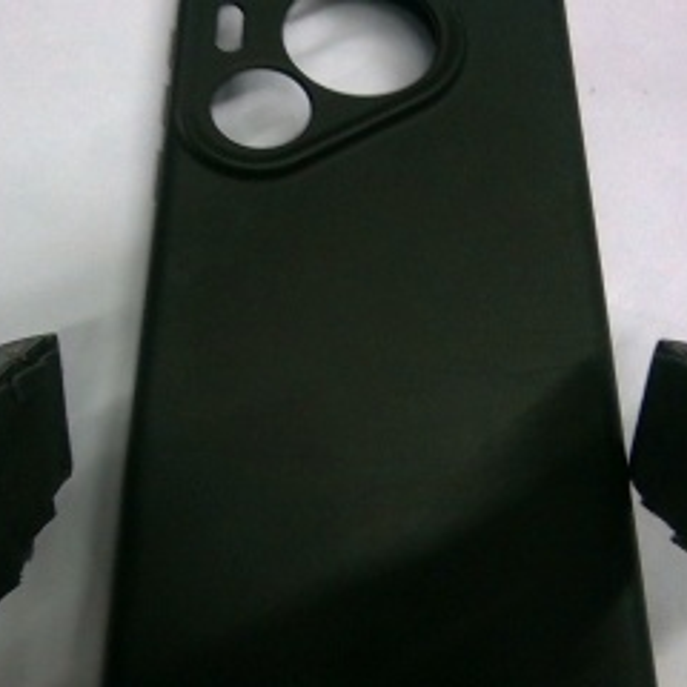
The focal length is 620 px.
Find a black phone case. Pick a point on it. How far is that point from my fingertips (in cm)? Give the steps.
Where the fingertips would meet: at (345, 385), depth ≈ 11.4 cm
Black phone case: at (373, 387), depth ≈ 8.8 cm
Ahead = object depth - fingertip depth = 8.8 - 11.4 = -2.6 cm
Right of the fingertips ≈ 0.2 cm
Down from the fingertips ≈ -0.1 cm
Straight-line distance = √(ahead² + right² + down²) = √((-2.6)² + 0.2² + (-0.1)²) = 2.6 cm
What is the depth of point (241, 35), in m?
0.120
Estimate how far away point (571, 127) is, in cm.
11.2
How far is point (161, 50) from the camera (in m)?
0.124
